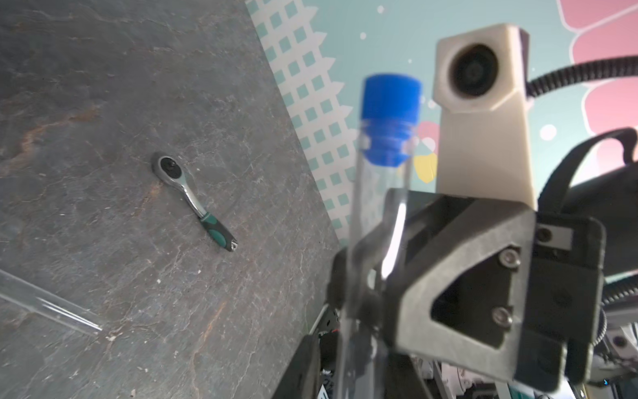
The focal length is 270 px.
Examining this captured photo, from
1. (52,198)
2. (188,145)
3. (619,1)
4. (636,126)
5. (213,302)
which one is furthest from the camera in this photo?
(636,126)

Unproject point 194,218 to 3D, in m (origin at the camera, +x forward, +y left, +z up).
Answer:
(0.401, 0.171, -0.025)

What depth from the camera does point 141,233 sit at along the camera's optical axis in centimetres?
33.6

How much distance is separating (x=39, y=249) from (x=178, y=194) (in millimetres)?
146

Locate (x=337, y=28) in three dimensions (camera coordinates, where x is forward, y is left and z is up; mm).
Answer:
(669, -49, 396)

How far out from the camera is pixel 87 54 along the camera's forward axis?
0.343 metres

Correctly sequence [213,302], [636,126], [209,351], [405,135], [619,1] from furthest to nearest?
[636,126]
[619,1]
[213,302]
[209,351]
[405,135]

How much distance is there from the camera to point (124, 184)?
33.6 cm

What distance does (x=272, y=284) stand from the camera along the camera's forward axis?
0.496m

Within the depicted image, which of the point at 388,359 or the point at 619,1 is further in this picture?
the point at 619,1

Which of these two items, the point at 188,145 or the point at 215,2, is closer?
the point at 188,145

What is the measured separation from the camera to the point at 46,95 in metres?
0.299

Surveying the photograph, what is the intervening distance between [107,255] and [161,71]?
0.259 meters

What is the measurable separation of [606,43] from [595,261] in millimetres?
653

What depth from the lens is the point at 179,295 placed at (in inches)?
13.90

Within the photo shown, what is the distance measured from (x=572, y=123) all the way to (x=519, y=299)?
0.649m

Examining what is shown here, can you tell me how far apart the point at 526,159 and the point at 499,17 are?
1.985ft

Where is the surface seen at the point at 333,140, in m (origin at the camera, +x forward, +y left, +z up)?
(0.747, -0.043, 0.152)

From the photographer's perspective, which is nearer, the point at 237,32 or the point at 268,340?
the point at 268,340

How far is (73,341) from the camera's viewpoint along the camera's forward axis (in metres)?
0.264

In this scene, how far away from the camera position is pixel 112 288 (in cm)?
29.8

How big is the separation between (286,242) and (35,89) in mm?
392

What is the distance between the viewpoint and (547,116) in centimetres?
54.3
